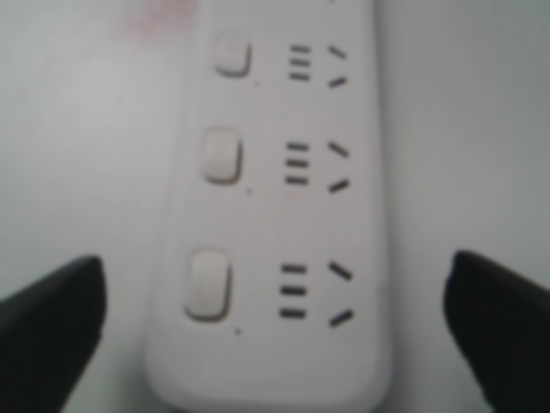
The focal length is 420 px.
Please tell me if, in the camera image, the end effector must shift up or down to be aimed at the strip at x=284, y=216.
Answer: up
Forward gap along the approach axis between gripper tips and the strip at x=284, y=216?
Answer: 18 mm
